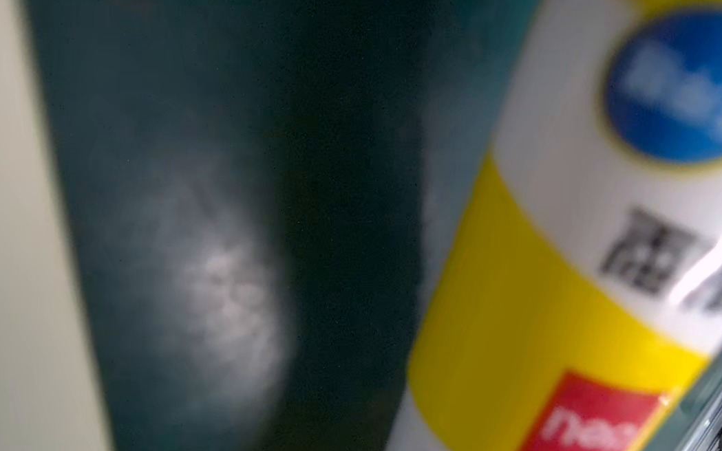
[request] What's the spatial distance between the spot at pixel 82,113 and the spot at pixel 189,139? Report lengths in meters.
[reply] 0.007 m.
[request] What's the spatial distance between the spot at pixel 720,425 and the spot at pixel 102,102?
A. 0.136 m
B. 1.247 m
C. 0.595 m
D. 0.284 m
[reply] D.
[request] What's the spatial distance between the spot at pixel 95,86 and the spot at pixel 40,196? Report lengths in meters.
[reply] 0.009 m.
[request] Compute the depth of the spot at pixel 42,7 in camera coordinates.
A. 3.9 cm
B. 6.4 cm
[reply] A.
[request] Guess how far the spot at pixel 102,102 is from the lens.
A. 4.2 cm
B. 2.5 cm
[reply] A.
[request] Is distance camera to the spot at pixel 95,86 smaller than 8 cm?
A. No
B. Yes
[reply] B.
